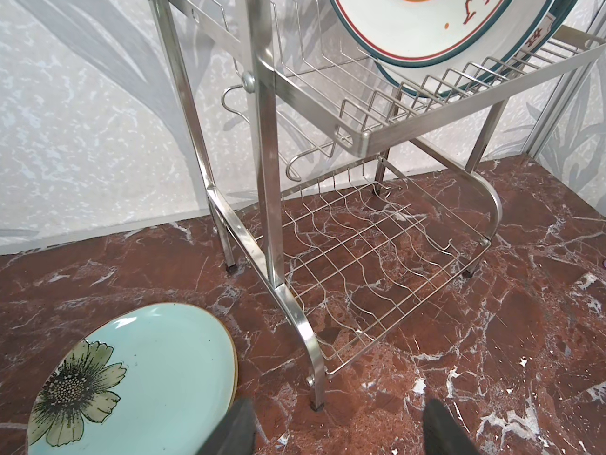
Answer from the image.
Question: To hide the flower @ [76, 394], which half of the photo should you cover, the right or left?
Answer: Left

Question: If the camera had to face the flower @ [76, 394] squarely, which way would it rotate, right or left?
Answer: Left

